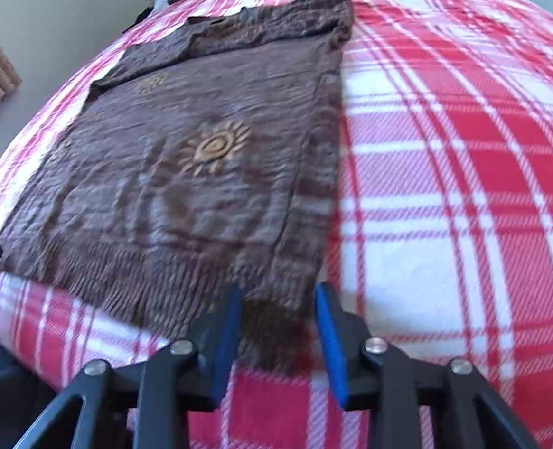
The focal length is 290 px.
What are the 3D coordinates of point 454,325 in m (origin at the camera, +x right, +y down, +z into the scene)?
(0.073, 0.042, 0.098)

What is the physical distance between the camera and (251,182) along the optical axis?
168mm

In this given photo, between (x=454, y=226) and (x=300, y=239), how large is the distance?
0.251ft

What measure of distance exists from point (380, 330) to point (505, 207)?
0.09 metres

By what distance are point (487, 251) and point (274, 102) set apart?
17.9cm

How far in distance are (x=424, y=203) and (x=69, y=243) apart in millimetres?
246

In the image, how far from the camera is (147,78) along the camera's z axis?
1.166 ft

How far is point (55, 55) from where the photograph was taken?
3.686 feet

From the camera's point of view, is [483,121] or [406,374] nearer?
[406,374]

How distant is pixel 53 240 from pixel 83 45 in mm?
1946

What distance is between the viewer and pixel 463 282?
0.349 ft

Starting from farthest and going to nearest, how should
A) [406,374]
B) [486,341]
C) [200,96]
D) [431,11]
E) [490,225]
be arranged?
[431,11] > [200,96] > [490,225] > [486,341] > [406,374]

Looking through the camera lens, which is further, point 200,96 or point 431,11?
point 431,11

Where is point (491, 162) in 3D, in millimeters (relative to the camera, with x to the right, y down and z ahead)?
(123, -35, 131)

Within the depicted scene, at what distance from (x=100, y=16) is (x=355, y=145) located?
2.30 m

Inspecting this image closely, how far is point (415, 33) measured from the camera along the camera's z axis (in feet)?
0.83

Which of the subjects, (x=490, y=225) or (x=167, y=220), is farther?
(x=167, y=220)

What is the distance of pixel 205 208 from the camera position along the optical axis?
167 millimetres

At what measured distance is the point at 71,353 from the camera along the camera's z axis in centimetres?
13.4

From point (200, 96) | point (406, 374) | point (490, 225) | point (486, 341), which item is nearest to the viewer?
point (406, 374)

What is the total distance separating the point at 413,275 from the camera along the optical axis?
0.12 meters

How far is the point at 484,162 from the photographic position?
0.434ft

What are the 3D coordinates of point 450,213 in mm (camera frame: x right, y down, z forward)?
(86, -5, 125)
